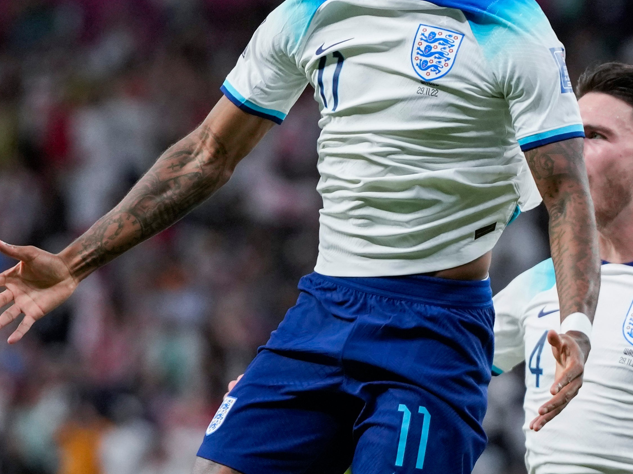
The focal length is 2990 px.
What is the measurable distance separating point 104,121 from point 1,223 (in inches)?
54.4

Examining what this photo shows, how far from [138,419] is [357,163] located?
1498cm

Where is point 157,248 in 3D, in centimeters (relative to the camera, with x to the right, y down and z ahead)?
(-140, 10, 2634)

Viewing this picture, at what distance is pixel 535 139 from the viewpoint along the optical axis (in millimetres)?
7124

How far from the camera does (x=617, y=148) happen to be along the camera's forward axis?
8.80 meters

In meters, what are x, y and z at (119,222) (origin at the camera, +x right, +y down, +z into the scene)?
(-0.52, -0.04, 7.90)

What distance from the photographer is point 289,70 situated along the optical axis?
8004 mm

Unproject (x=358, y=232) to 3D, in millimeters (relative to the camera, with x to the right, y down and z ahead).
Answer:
(105, -12, 7485)

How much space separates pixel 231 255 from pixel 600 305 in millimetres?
17212

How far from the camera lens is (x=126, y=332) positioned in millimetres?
24686

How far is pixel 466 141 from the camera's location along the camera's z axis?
7.40 m

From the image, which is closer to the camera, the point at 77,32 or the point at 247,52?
the point at 247,52

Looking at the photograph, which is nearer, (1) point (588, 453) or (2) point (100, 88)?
(1) point (588, 453)

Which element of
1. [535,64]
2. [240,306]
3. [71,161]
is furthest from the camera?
[71,161]

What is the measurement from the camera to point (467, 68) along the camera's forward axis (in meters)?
7.30

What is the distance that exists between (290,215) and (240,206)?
0.83 m

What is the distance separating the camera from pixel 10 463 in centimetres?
2346

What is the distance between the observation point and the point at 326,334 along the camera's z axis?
7.41 metres

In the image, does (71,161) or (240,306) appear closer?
(240,306)

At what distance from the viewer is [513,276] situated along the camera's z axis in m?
22.6

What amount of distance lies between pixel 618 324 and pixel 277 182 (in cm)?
1806

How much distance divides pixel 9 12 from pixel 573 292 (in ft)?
85.7

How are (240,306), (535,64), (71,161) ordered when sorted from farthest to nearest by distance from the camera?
(71,161)
(240,306)
(535,64)
